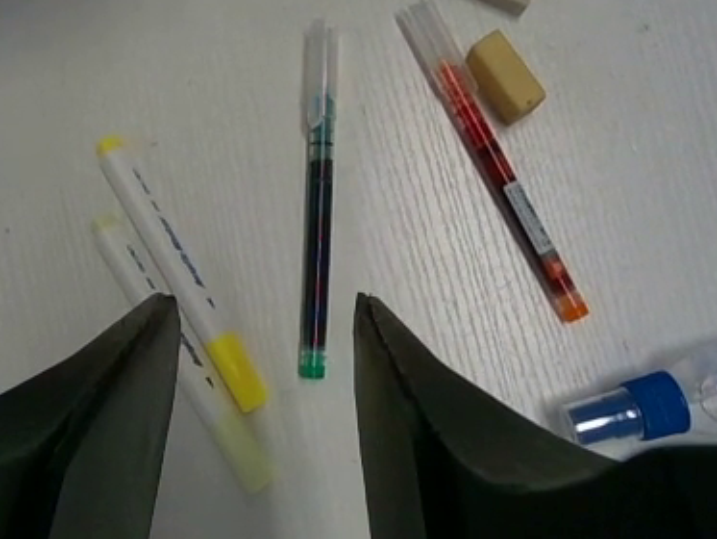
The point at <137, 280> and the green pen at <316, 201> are 8 cm apart.
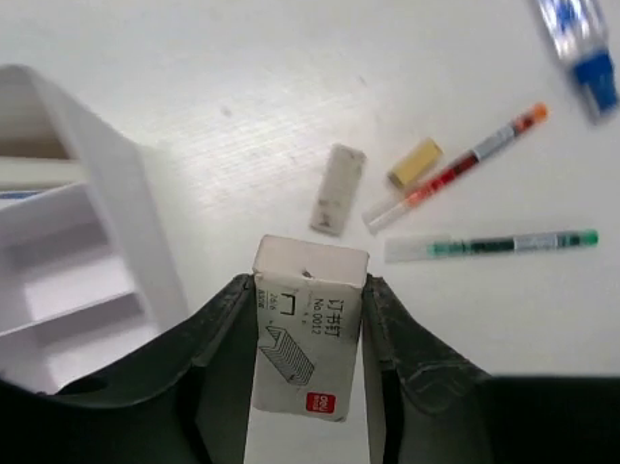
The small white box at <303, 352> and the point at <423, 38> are 27 cm apart.
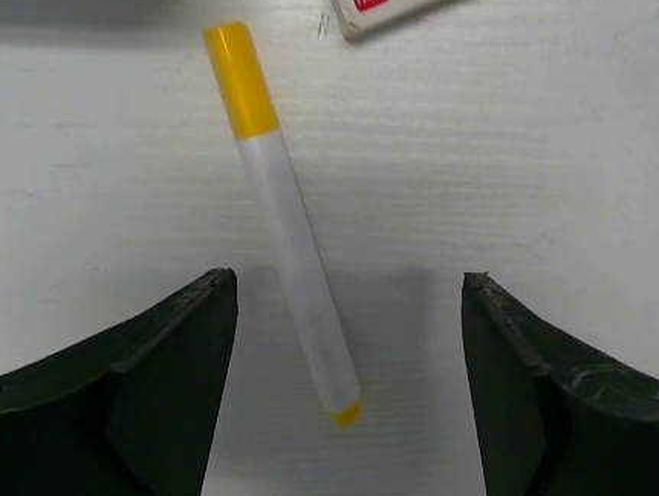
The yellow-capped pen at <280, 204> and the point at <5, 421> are 12 cm apart.
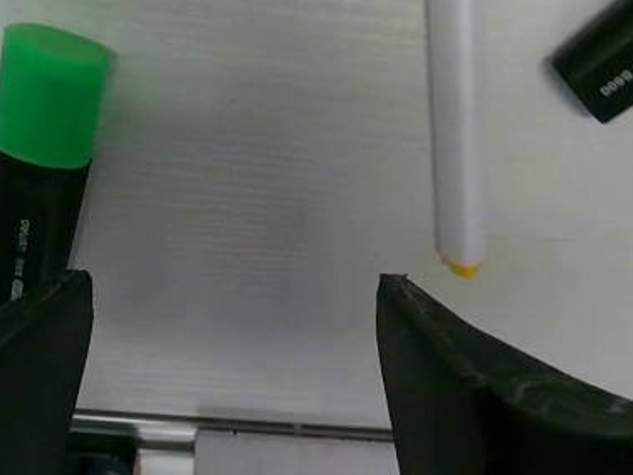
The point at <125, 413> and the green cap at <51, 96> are 14 cm apart.
